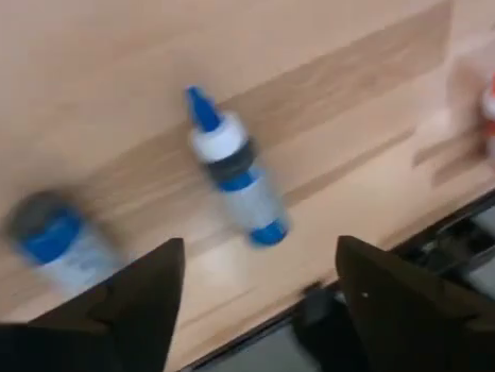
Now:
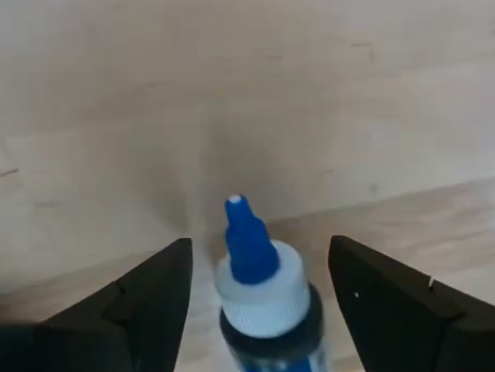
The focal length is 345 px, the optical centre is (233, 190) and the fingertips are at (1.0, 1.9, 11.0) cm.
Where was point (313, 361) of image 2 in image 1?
[249, 174]
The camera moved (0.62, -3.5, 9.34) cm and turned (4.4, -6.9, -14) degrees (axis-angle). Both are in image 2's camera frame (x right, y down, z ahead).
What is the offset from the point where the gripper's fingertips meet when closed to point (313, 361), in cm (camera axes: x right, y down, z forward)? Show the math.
Match in image 1: (249, 174)
Lens distortion: small
Corrected for the turn = (249, 174) rotated by (-4.4, 6.9, 14) degrees = (291, 210)
Parallax in y = 210 - 361 = -151 px
Pixels from centre = 210 - 190 = 20 px
Depth = (focal length · move down - pixels from centre · move ahead) / parallax = (345 · (-3.5) - 20 · 9.34) / (-151) = (-1207.5 - 186.8) / (-151) = -1394.3 / (-151) = 9.2 cm
Right of the camera = (x - centre x) · depth / focal length = (313 - 233) · 9.2 / 345 = 2.1 cm
Down from the camera = (y - centre y) · depth / focal length = (361 - 190) · 9.2 / 345 = 4.6 cm
Offset = (right, down, depth) - fingertips = (2.1, 4.6, 9.2) - (1.0, 1.9, 11.0) = (1.1, 2.7, -1.8) cm
Between the fingers? no
